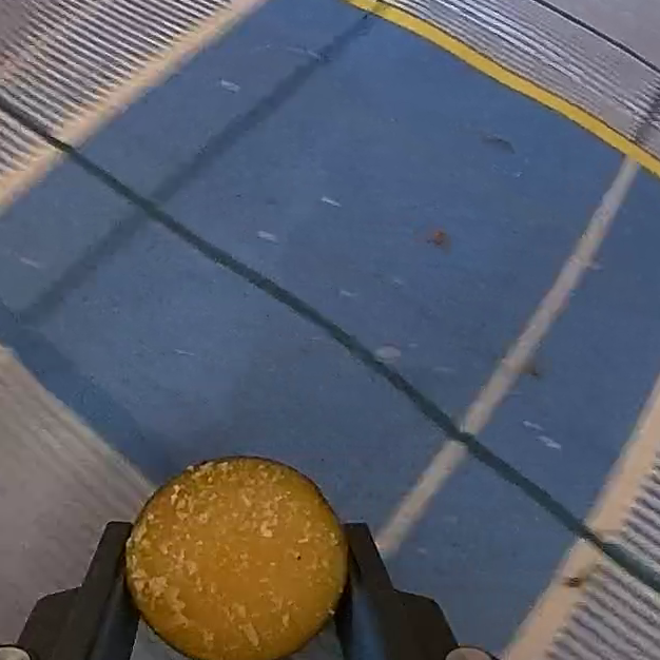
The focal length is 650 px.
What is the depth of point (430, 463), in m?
0.13
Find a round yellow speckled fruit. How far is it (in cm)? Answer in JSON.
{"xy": [234, 551], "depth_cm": 10.1}
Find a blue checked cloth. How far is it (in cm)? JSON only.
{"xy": [263, 109], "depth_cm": 17.4}
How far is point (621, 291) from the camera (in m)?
0.15
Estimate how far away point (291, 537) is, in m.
0.10
